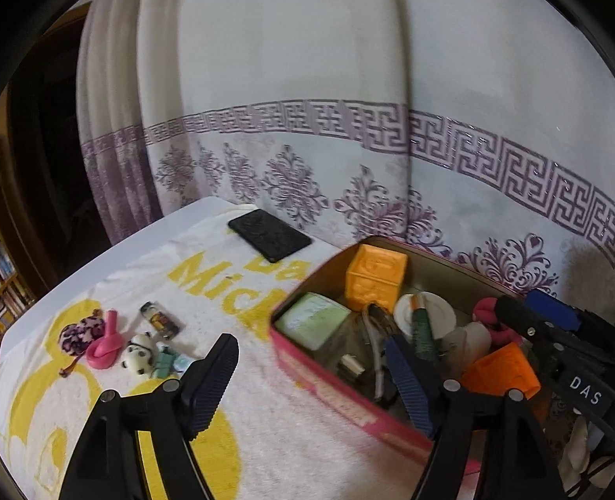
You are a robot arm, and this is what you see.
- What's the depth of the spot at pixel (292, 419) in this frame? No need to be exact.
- about 0.16 m
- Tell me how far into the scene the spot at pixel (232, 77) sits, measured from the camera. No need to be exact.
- about 0.31 m
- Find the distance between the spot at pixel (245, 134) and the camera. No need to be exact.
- about 0.36 m
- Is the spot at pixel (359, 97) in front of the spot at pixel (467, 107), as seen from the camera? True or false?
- false
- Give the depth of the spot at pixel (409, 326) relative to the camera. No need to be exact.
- about 0.20 m
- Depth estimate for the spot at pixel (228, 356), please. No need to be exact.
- about 0.10 m
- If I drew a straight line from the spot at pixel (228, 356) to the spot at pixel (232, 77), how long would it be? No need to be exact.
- about 0.41 m
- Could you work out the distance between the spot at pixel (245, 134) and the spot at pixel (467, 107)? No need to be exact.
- about 0.33 m
